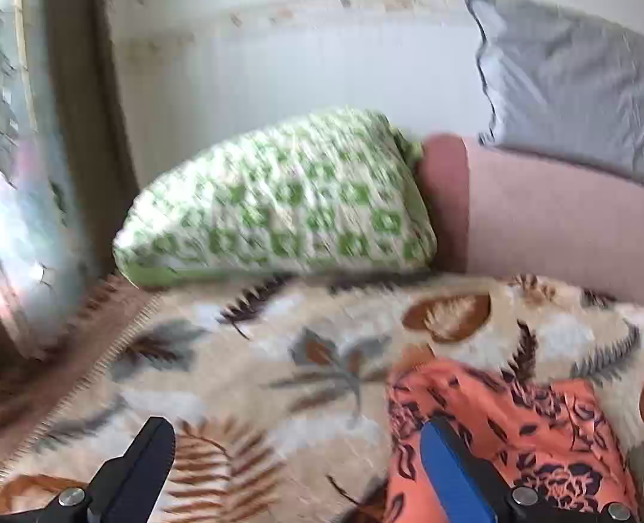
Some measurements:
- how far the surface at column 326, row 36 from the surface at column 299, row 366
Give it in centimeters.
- Around 81.2cm, point to point.
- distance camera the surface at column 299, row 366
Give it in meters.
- It's about 0.413m away.
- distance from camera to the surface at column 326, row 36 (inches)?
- I'd estimate 32.1in.
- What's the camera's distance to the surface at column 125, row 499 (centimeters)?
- I'd estimate 6.6cm.
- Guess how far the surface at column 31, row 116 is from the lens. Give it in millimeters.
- About 668mm from the camera.
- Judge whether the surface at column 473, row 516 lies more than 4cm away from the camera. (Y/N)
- Y.
